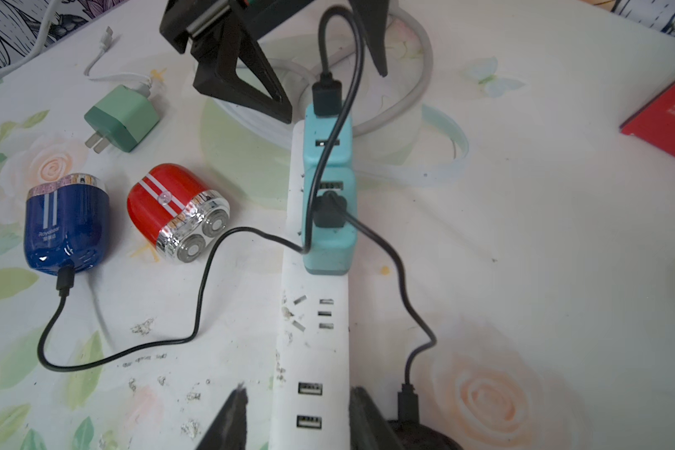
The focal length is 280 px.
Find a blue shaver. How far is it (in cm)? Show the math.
Position in the image: (67, 225)
Opposite edges: (66, 175), (66, 264)
Apparent size = 264 - 175 = 89 px
True size: about 6.5 cm
Distance = focal length * true size / apparent size = 280 * 6.5 / 89 = 20.4 cm
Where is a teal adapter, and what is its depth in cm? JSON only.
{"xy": [342, 154], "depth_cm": 14.0}
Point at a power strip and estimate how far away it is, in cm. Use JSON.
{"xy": [315, 345], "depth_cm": 15.2}
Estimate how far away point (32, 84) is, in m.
0.323
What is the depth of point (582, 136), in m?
0.210
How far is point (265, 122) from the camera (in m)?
0.252
